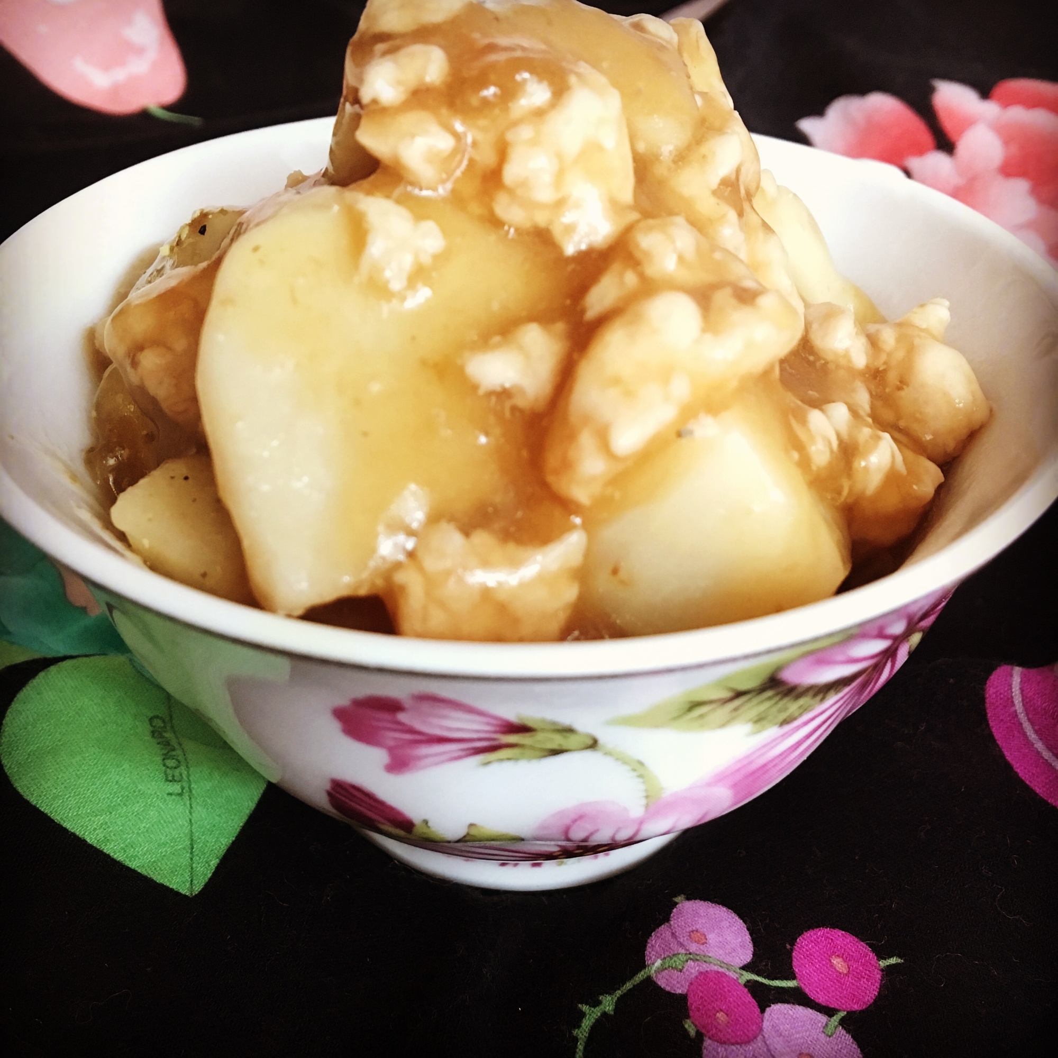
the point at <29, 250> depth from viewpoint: 208 mm.
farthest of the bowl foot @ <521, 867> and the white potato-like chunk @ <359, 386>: The bowl foot.
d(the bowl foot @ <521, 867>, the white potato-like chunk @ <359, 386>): 72 mm.
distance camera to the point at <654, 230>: 176 mm.
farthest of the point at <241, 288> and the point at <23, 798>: The point at <23, 798>.
